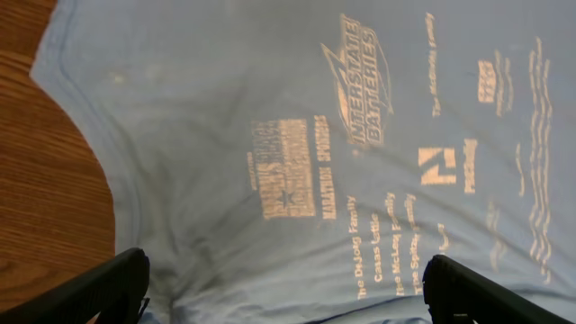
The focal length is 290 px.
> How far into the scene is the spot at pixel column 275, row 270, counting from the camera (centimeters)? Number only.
26.6
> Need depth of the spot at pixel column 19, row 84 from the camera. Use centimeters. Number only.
22.2
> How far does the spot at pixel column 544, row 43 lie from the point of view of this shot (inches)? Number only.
11.9
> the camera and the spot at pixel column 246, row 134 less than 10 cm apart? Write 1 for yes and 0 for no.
0
